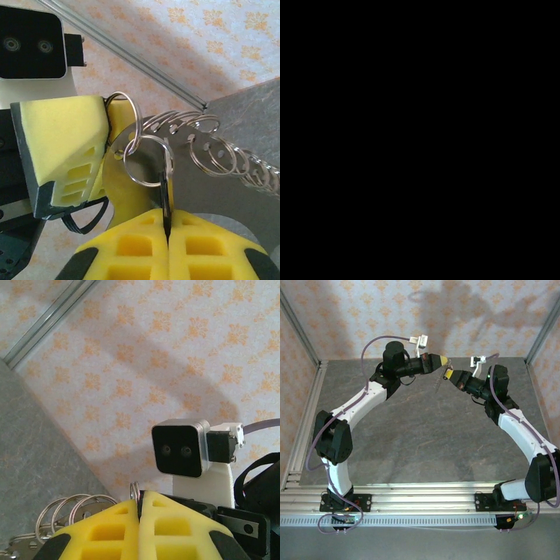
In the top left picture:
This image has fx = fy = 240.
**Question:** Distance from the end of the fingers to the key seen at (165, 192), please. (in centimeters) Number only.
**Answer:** 1.9

